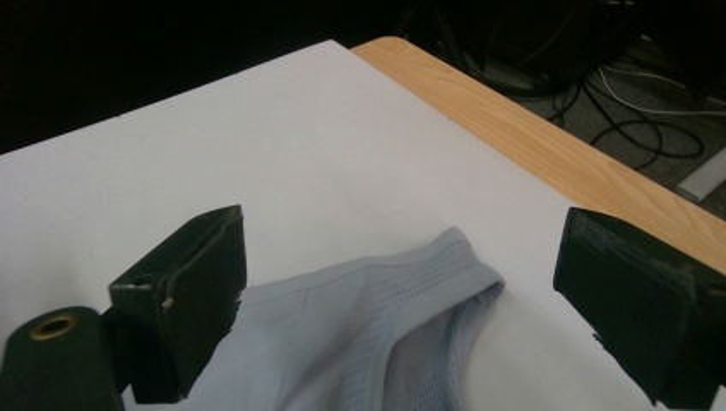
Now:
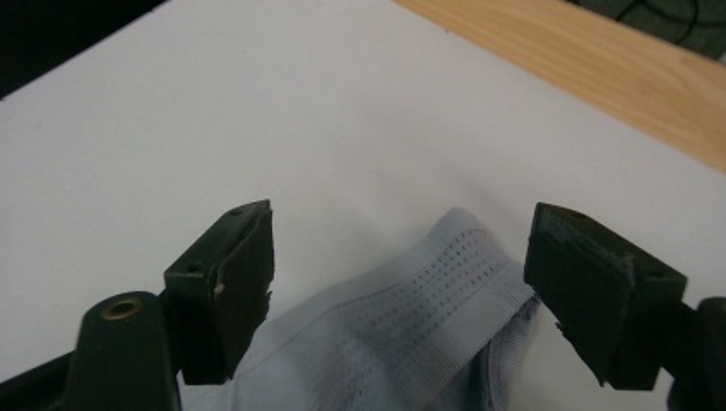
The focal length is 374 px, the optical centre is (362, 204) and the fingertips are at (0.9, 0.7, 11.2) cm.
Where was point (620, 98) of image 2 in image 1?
[565, 182]
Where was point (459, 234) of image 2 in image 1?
[453, 241]
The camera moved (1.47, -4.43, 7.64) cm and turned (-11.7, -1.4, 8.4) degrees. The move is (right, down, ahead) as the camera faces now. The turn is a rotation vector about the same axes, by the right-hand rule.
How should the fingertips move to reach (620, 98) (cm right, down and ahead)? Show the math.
In image 1: (565, 182)
Lens distortion: small
Corrected for the turn = (565, 182) rotated by (11.7, 1.4, -8.4) degrees = (574, 70)
Parallax in x = 574 - 620 = -46 px
Pixels from centre = 574 - 362 = 212 px
Depth = (focal length * move right - pixels from centre * move ahead) / parallax = (374 * 1.47 - 212 * 7.64) / (-46) = (549.78 - 1619.68) / (-46) = -1069.9 / (-46) = 23.3 cm
Right of the camera: about 16.3 cm
Down from the camera: about -6.7 cm
Offset = (right, down, depth) - fingertips = (16.3, -6.7, 23.3) - (0.9, 0.7, 11.2) = (15.4, -7.4, 12.1) cm
Between the fingers? no
